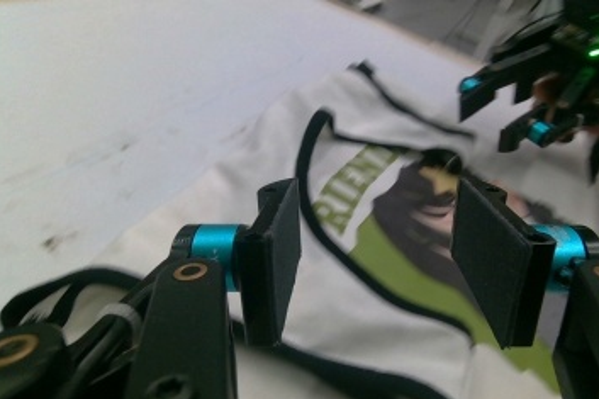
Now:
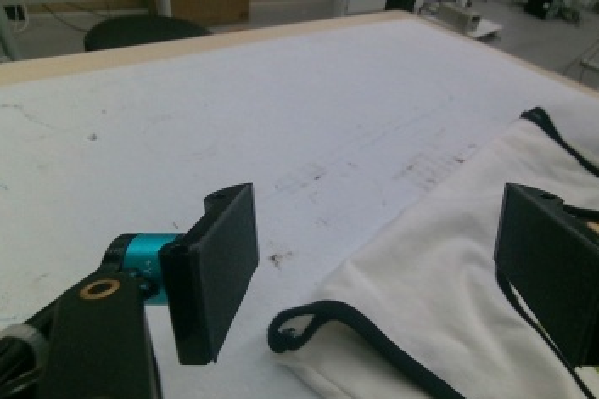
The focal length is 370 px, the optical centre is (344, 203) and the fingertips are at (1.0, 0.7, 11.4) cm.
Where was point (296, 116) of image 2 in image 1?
[108, 79]
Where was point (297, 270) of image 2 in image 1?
[81, 253]
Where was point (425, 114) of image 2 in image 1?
[268, 74]
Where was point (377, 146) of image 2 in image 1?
[207, 109]
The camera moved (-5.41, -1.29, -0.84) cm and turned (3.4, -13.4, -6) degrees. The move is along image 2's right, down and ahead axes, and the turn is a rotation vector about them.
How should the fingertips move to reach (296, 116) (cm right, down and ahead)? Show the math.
In image 1: (108, 79)
Lens distortion: small
Without the rotation = (108, 79) rotated by (-3.4, 13.4, 6) degrees = (229, 98)
Parallax in x = 229 - 296 = -67 px
Pixels from centre = 229 - 344 = -115 px
Depth = (focal length · move right - pixels from centre · move ahead) / parallax = (370 · (-5.41) - (-115) · (-0.84)) / (-67) = (-2001.7 - 96.6) / (-67) = -2098.3 / (-67) = 31.3 cm
Right of the camera = (x - centre x) · depth / focal length = (296 - 344) · 31.3 / 370 = -4.1 cm
Down from the camera = (y - centre y) · depth / focal length = (116 - 203) · 31.3 / 370 = -7.4 cm
Offset = (right, down, depth) - fingertips = (-4.1, -7.4, 31.3) - (1.0, 0.7, 11.4) = (-5.1, -8.1, 19.9) cm
If I closed now, would that point be between the fingertips? no
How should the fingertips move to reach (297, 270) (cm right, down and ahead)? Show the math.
In image 1: (81, 253)
Lens distortion: small
Without the rotation = (81, 253) rotated by (-3.4, 13.4, 6) degrees = (189, 248)
Parallax in x = 189 - 297 = -108 px
Pixels from centre = 189 - 344 = -155 px
Depth = (focal length · move right - pixels from centre · move ahead) / parallax = (370 · (-5.41) - (-155) · (-0.84)) / (-108) = (-2001.7 - 130.2) / (-108) = -2131.9 / (-108) = 19.7 cm
Right of the camera = (x - centre x) · depth / focal length = (297 - 344) · 19.7 / 370 = -2.5 cm
Down from the camera = (y - centre y) · depth / focal length = (270 - 203) · 19.7 / 370 = 3.6 cm
Offset = (right, down, depth) - fingertips = (-2.5, 3.6, 19.7) - (1.0, 0.7, 11.4) = (-3.5, 2.9, 8.3) cm
If I closed now, would that point be between the fingertips? no
